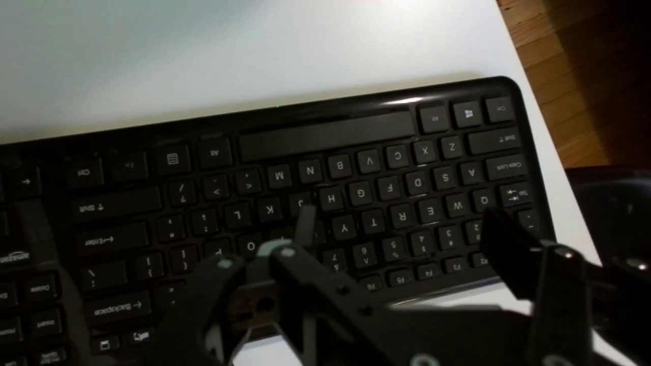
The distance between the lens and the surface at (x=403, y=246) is 23.5 cm.
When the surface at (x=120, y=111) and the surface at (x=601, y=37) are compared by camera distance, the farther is the surface at (x=601, y=37).
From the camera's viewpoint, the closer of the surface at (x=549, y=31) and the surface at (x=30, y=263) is the surface at (x=30, y=263).
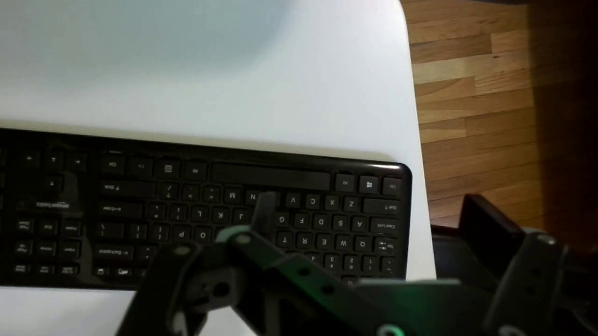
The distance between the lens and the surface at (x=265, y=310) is 9.9 cm.
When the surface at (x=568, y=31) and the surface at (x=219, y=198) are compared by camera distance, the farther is the surface at (x=568, y=31).
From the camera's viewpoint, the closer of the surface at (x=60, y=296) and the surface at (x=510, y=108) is the surface at (x=60, y=296).
